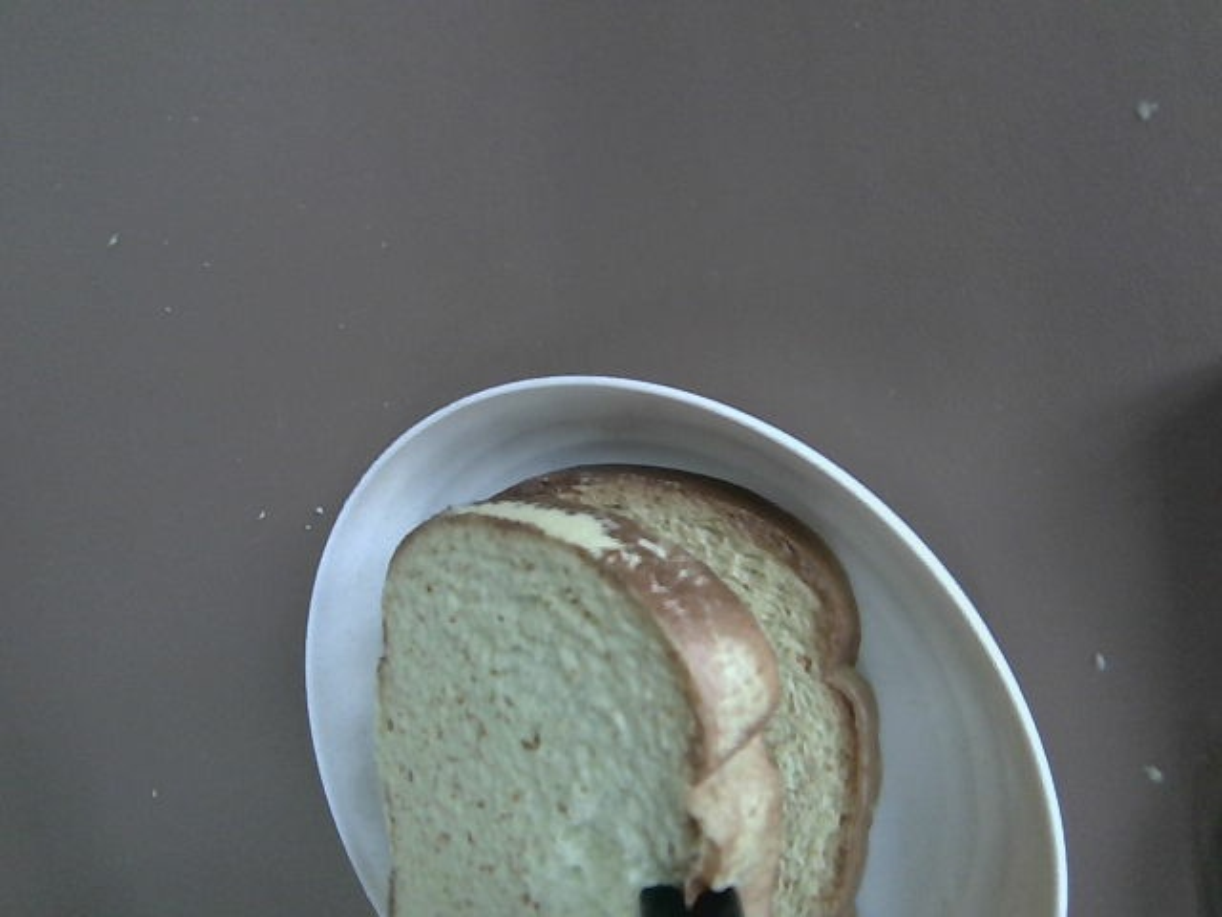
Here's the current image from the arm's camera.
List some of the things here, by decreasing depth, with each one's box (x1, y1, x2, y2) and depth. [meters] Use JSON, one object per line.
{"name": "bread slice", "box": [508, 466, 878, 917], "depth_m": 0.191}
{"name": "white bowl", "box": [306, 376, 1067, 917], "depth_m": 0.190}
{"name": "bread slice", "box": [376, 501, 781, 917], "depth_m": 0.146}

